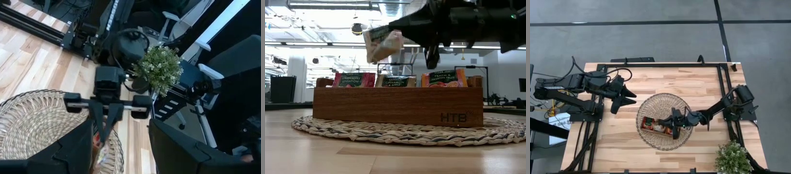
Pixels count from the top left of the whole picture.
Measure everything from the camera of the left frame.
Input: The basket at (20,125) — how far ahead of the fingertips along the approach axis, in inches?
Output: 11.4 in.
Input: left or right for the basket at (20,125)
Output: Left.
